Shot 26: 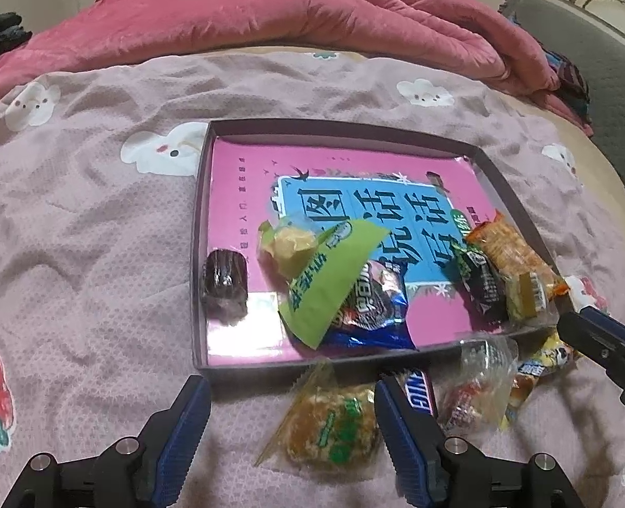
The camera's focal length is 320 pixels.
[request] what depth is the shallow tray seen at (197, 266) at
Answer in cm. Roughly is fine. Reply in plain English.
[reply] 18 cm from the camera.
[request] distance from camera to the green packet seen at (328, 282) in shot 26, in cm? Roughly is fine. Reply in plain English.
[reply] It's about 17 cm away.
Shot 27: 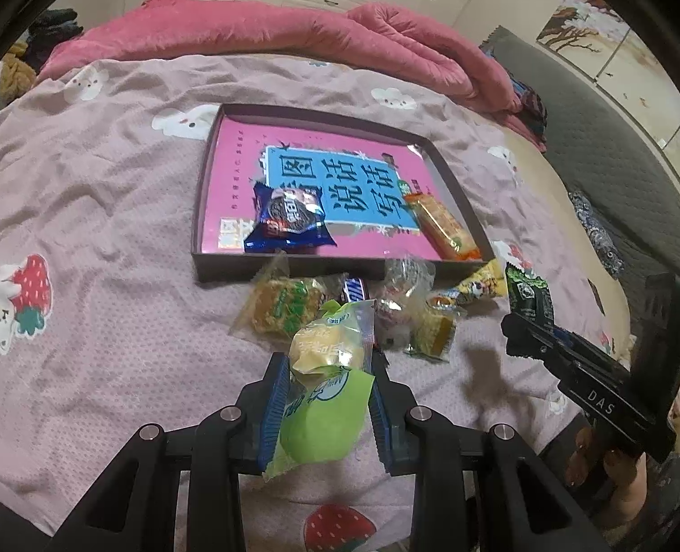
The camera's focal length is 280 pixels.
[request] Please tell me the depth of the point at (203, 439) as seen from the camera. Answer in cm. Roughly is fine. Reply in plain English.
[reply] I'd estimate 6 cm.
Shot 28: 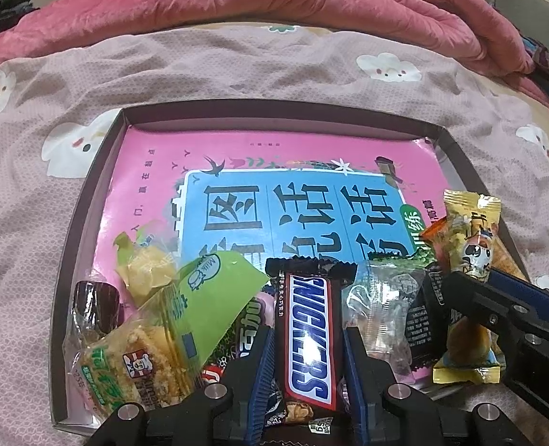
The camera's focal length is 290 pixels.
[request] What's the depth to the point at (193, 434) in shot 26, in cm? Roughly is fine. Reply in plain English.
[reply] Depth: 8 cm.
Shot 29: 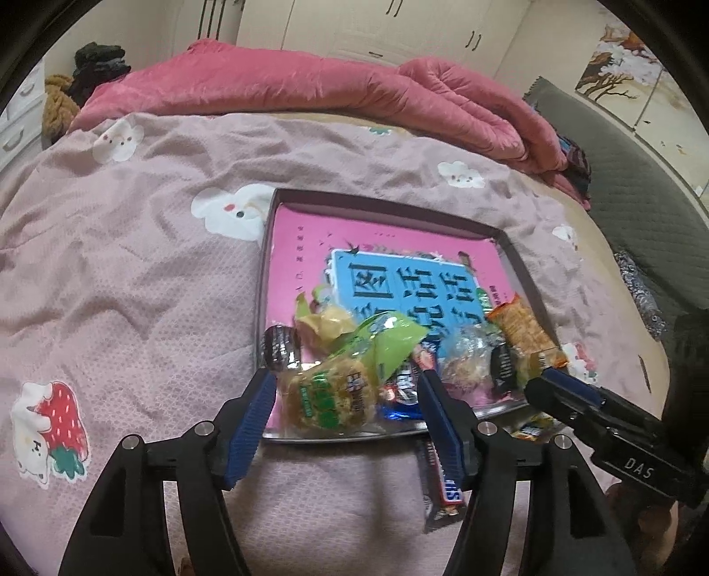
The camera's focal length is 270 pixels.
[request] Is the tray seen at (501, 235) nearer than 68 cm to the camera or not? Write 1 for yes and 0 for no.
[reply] 1
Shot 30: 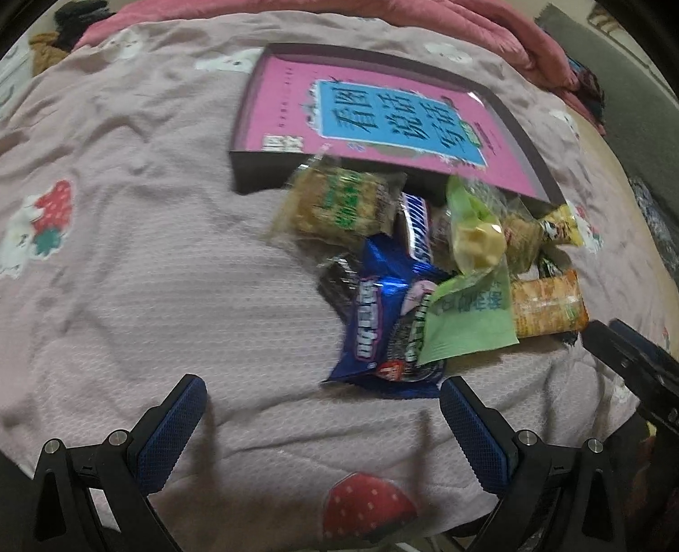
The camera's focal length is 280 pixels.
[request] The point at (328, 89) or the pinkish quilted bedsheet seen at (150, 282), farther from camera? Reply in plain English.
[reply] The point at (328, 89), it's more distant.
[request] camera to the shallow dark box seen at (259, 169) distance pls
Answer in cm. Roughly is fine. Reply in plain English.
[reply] Looks like 16 cm.
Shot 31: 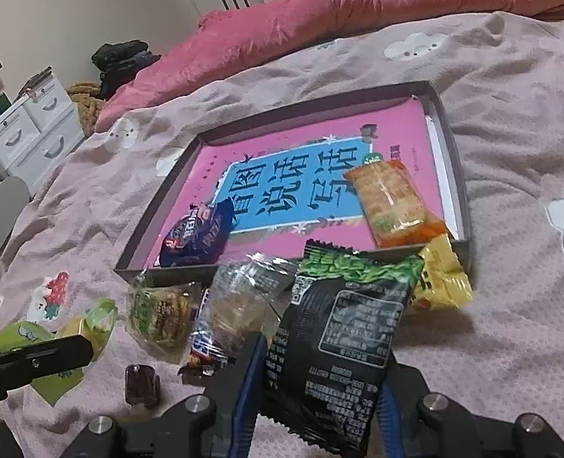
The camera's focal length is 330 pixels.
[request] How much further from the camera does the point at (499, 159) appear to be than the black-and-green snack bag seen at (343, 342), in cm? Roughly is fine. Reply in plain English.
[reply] My estimate is 13 cm.
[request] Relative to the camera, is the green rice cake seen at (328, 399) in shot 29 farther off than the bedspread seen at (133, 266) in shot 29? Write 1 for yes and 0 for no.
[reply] 0
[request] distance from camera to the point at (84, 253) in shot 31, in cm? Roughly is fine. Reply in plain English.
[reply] 40 cm from the camera.
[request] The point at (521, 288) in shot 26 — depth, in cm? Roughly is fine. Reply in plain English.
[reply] Approximately 21 cm.
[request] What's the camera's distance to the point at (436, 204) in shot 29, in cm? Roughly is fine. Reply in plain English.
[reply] Around 33 cm.
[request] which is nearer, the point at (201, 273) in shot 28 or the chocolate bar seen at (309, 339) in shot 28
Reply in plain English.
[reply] The chocolate bar seen at (309, 339) in shot 28 is closer.
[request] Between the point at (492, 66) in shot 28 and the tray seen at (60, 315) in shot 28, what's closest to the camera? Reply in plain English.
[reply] Closer: the tray seen at (60, 315) in shot 28
